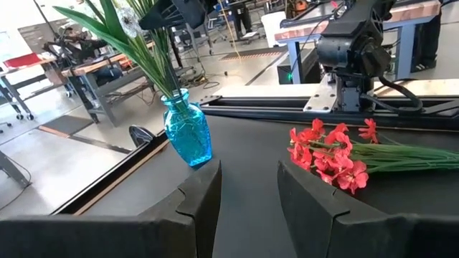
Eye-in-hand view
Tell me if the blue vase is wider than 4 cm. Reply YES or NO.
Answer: YES
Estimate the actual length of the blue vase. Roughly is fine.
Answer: about 13 cm
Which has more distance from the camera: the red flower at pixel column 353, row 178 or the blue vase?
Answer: the blue vase
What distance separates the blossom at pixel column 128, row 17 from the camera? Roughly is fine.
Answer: about 29 cm
